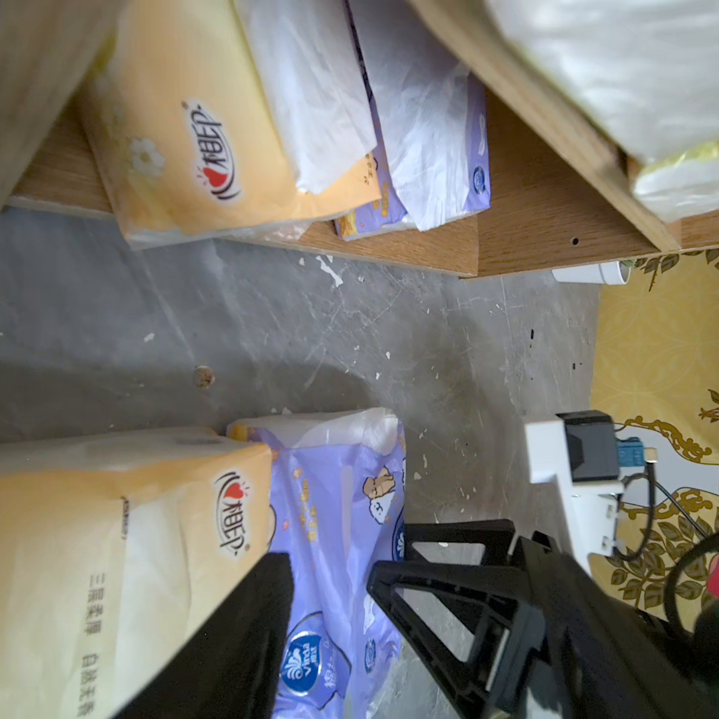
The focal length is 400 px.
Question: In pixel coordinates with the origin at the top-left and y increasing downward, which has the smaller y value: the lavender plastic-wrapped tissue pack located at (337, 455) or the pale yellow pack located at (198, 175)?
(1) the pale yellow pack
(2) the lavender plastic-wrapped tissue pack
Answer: (1) the pale yellow pack

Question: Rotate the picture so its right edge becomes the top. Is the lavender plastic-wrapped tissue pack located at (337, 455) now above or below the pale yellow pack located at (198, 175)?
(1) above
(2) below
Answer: (1) above

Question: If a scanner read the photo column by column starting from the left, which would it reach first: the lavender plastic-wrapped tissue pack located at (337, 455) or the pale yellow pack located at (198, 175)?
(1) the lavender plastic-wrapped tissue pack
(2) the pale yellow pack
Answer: (2) the pale yellow pack

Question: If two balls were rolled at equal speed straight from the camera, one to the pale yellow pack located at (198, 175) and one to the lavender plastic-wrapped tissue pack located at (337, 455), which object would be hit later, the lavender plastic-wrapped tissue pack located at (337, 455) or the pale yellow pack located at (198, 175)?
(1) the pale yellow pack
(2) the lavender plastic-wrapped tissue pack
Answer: (2) the lavender plastic-wrapped tissue pack

